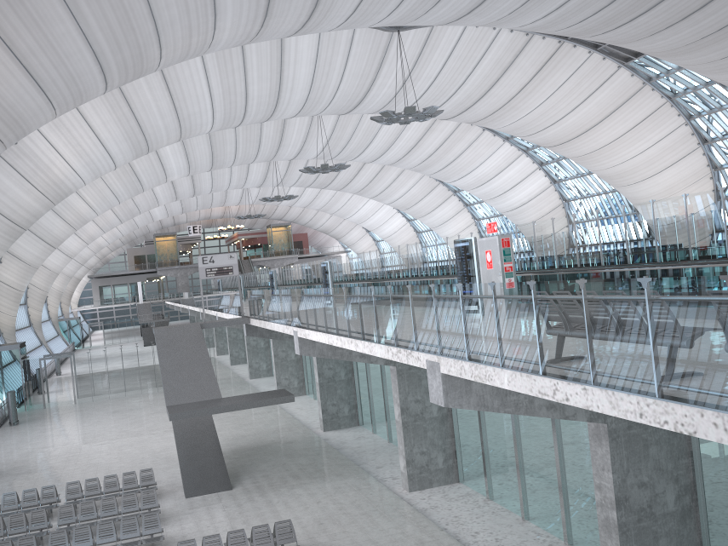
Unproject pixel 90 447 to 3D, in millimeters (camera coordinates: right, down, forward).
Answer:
(-11705, 7472, 32535)

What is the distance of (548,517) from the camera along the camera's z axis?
1735 cm

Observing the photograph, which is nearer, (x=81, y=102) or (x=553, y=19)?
(x=81, y=102)

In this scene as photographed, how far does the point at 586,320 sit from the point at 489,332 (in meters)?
2.18

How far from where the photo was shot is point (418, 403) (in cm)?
2178

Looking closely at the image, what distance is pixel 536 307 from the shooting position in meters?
8.34

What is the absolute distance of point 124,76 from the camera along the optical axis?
27.3m

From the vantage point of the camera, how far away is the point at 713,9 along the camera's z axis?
32.4 meters

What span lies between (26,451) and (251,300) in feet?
44.8

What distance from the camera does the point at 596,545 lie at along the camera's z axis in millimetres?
15594

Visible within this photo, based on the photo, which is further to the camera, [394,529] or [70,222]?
[70,222]

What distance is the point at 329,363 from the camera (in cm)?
3128

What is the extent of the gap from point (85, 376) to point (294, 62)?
905 inches

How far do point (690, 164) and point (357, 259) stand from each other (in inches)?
1118

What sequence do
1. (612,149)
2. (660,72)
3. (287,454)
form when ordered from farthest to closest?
(612,149)
(660,72)
(287,454)

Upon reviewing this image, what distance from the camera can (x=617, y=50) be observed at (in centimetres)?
4443

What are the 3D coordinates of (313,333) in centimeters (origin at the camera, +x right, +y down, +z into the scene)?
(-125, 151, 1890)

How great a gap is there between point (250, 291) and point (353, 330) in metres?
13.2

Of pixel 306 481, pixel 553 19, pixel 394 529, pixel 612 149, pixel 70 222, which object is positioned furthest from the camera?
pixel 70 222

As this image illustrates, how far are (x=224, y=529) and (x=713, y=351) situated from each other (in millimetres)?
16532

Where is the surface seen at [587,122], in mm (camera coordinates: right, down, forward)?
(15005, -10101, 50349)

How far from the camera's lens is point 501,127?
5366cm

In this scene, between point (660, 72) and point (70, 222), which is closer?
point (660, 72)
